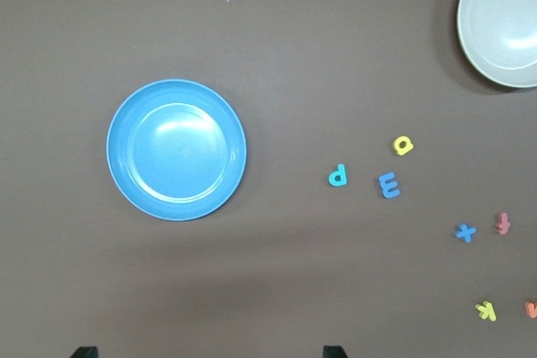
The blue plate: how wide (inches)? Answer: 7.7 in
Depth estimate for the blue plate, please. Give it in inches. Answer: 21.8 in
